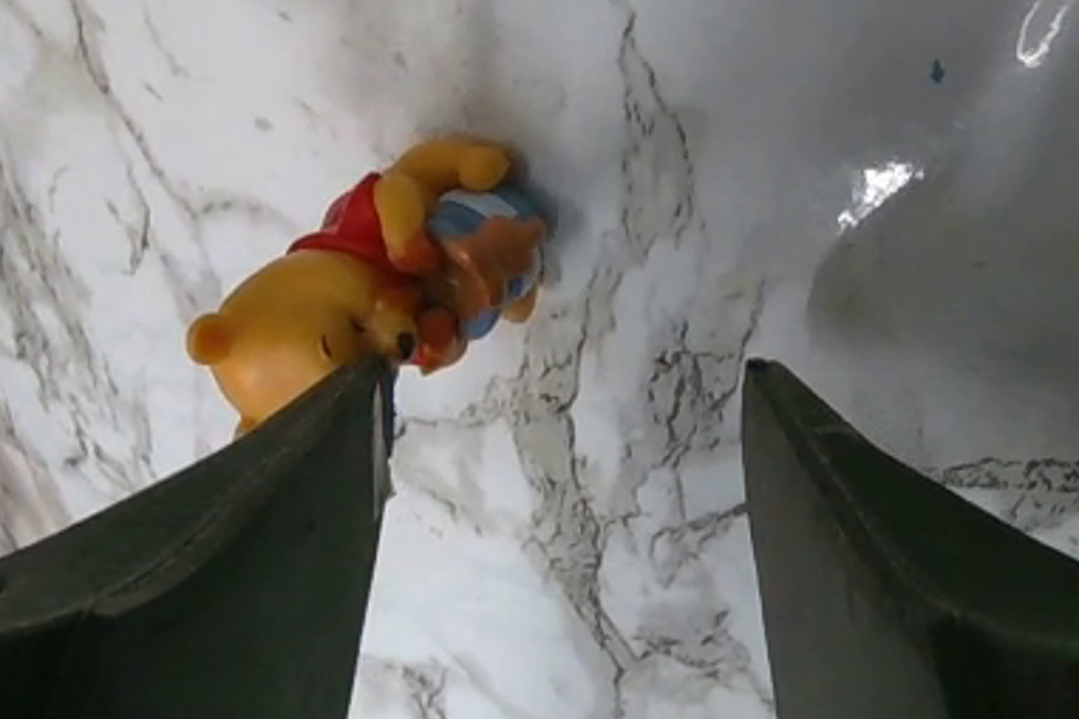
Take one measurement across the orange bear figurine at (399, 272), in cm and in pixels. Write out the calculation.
Physical size ≈ 5.0 cm
Opposite edges: (216, 378), (525, 200)
Apparent size = √((525 − 216)² + (378 − 200)²) = 357 px
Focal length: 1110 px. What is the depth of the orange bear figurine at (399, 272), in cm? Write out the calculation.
Depth = focal length × physical size / apparent size = 1110 × 5.0 / 357 = 15.5 cm
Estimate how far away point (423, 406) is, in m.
0.216
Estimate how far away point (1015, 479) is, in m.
0.151
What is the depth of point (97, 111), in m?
0.225
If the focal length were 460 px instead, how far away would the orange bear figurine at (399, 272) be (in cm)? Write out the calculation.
Depth = focal length × physical size / apparent size = 460 × 5.0 / 357 = 6.4 cm
